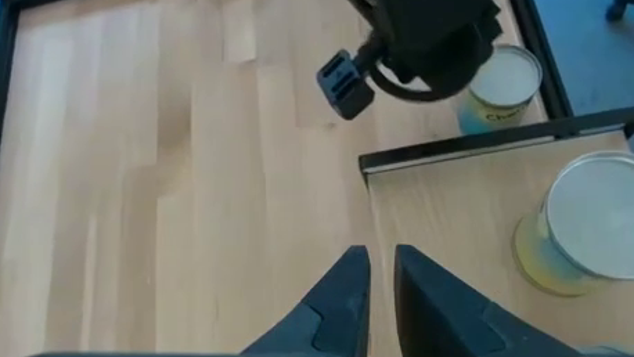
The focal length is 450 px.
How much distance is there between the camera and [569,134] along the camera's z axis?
1.094 feet

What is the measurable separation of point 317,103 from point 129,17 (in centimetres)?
33.9

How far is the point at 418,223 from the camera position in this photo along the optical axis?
33.9 cm

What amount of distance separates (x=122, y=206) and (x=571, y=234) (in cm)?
51.3

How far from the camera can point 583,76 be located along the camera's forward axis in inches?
53.50

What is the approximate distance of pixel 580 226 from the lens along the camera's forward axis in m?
0.225

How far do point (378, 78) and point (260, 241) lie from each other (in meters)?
0.258

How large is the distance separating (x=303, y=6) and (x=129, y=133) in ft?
0.965

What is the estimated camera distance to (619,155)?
0.234 meters

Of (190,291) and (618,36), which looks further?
(618,36)

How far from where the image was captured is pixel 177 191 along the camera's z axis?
56.5 centimetres

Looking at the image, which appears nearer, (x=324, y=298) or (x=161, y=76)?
(x=324, y=298)

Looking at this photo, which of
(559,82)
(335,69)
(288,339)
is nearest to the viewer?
(288,339)

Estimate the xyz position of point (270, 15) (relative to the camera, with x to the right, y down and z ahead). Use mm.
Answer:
(-64, -227, 633)

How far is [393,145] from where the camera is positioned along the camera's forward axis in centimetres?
52.5

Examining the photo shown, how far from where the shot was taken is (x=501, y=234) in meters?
0.325

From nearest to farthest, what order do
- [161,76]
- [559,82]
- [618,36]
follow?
[559,82], [161,76], [618,36]

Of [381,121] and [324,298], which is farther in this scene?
[381,121]

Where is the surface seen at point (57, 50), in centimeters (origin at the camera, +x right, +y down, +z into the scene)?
(-39.0, -19.2, 69.0)

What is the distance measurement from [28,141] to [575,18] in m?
1.555

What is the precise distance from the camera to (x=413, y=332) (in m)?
0.084

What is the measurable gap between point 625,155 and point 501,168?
10.9 centimetres

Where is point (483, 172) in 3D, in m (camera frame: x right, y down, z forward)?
(0.129, -0.005, 0.341)
